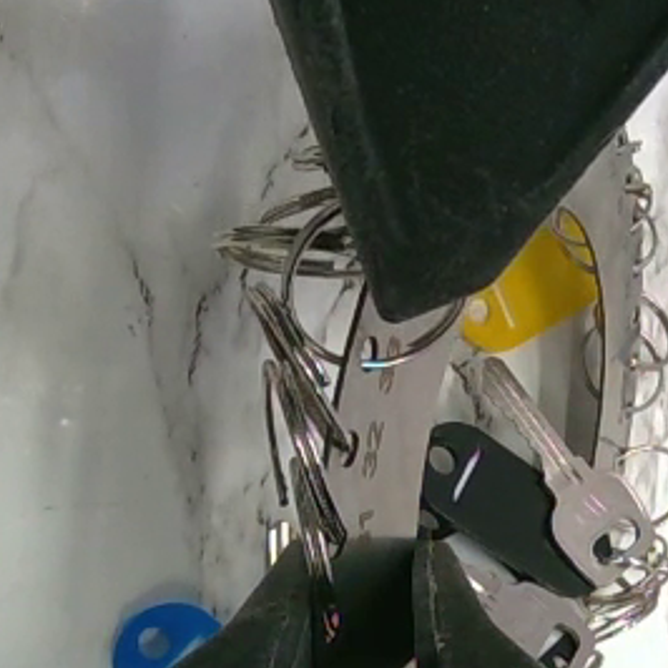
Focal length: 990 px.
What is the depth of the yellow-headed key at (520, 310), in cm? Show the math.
Real size ≈ 3.1 cm
Edges: (483, 348), (586, 245)
Apparent size = √((586 - 483)² + (348 - 245)²) = 146 px
Depth = focal length × real size / apparent size = 990 × 3.1 / 146 = 21.0 cm
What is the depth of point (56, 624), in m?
0.182
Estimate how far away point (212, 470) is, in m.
0.195
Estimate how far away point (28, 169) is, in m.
0.177
